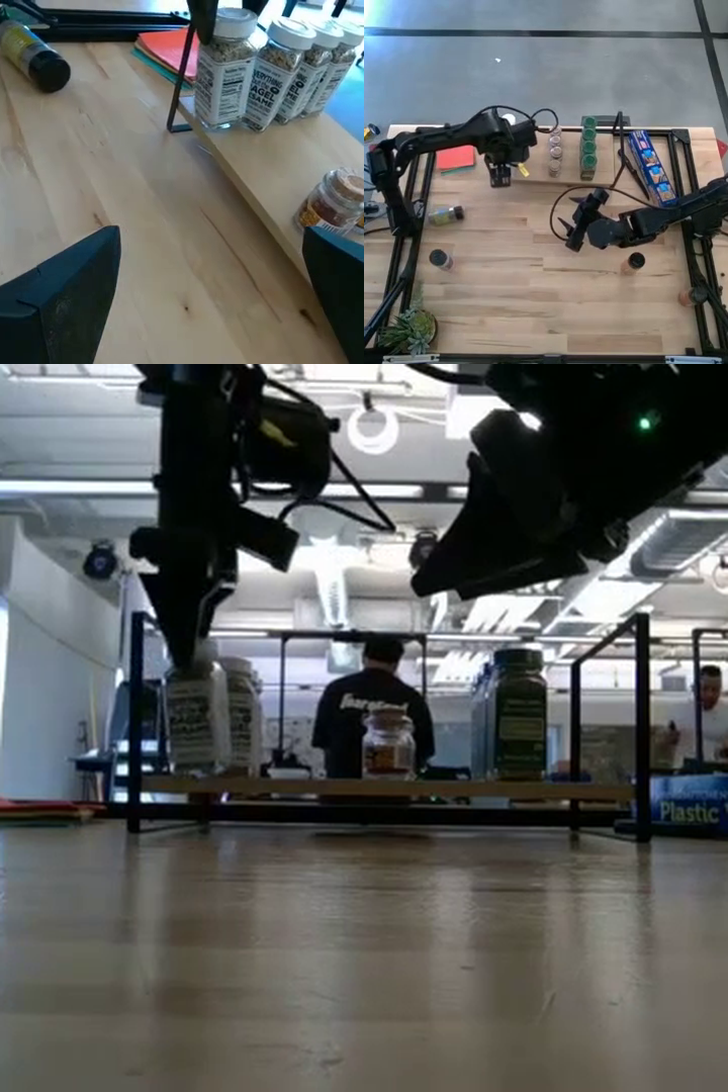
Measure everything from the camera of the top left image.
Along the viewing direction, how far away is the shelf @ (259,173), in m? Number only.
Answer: 0.315
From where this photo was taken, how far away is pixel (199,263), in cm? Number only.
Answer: 28.3
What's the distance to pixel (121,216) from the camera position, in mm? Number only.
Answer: 298
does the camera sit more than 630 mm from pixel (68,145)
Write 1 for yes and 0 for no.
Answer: 0
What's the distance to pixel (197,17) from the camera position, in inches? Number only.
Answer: 10.5
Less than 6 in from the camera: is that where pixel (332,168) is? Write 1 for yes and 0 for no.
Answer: 0
